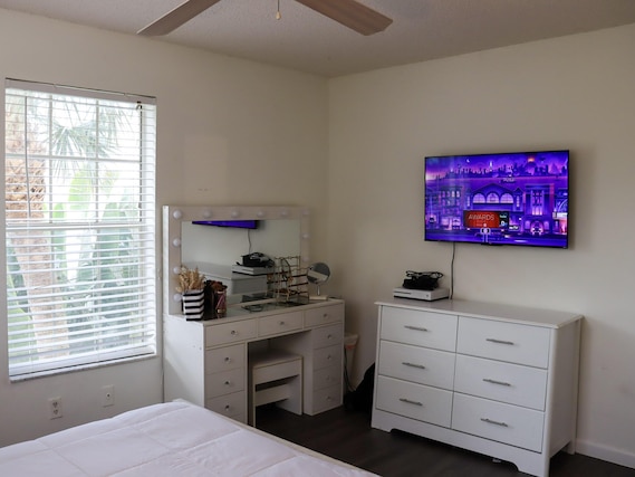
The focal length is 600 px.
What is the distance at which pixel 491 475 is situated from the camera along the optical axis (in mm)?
3416

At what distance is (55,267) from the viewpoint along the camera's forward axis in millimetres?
3455

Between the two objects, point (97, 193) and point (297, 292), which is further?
point (297, 292)

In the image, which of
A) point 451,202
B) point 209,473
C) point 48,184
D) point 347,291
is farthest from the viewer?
point 347,291

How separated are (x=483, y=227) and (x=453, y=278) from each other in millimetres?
474

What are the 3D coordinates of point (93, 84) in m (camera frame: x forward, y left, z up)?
(3.52, 1.32, 0.91)

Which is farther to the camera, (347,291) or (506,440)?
(347,291)

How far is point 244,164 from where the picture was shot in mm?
4348

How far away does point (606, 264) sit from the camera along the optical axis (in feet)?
11.8

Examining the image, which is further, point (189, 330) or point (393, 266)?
point (393, 266)

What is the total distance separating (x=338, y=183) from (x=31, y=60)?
248 centimetres

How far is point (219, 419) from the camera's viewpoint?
2551 millimetres

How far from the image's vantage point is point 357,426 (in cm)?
412

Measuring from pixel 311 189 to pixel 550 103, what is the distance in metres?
1.89

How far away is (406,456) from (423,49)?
2.60 metres

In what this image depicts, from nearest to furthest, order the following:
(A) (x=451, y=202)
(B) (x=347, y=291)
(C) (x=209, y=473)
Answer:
1. (C) (x=209, y=473)
2. (A) (x=451, y=202)
3. (B) (x=347, y=291)

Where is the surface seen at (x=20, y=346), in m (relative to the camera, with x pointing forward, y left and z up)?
(3.32, 1.66, -0.61)

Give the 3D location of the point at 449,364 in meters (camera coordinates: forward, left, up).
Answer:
(3.76, -0.82, -0.78)

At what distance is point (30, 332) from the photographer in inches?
132

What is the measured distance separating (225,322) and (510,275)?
188 centimetres

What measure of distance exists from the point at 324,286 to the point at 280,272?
0.59 m

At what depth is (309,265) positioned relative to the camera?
474 centimetres

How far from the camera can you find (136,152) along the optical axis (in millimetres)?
3787
